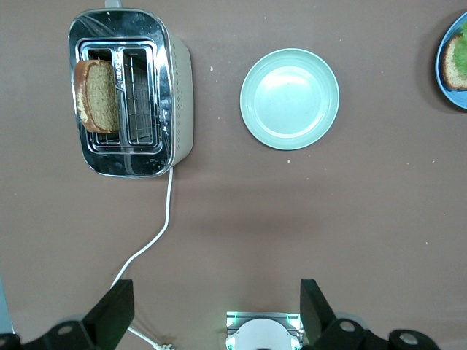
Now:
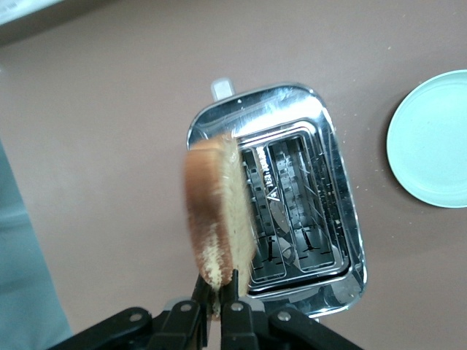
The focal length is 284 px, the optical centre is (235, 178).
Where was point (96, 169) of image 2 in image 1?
[18, 47]
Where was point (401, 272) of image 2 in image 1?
[235, 188]
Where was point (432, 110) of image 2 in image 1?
[281, 74]
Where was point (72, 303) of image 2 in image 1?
out of view
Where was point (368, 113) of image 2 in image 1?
[238, 64]
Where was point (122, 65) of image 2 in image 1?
out of view
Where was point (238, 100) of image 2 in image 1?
[107, 12]
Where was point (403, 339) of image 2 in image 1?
[225, 235]
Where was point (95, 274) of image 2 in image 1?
[5, 136]
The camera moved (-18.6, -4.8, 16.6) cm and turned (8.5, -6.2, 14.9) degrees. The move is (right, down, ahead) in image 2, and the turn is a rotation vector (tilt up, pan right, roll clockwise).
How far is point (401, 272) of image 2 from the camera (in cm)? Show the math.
Same point in image 1: (235, 188)
Lens distortion: small
With the camera's turn undone = (235, 188) rotated by (-8.5, 6.2, -14.9) degrees = (274, 226)
Disparity in x = 274 - 401 = -127 px
Pixels from centre = 274 - 235 = 39 px
Depth = (focal length × move right - pixels from centre × move ahead) / disparity = (284 × (-18.6) - 39 × 16.6) / (-127) = (-5282.4 - 647.4) / (-127) = -5929.8 / (-127) = 46.7 cm
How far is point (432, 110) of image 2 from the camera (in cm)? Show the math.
Same point in image 1: (281, 74)
Lens distortion: small
With the camera's turn undone = (281, 74) rotated by (-8.5, 6.2, -14.9) degrees = (288, 106)
Disparity in x = 288 - 432 = -144 px
Pixels from centre = 288 - 235 = 53 px
Depth = (focal length × move right - pixels from centre × move ahead) / disparity = (284 × (-18.6) - 53 × 16.6) / (-144) = (-5282.4 - 879.8) / (-144) = -6162.2 / (-144) = 42.8 cm
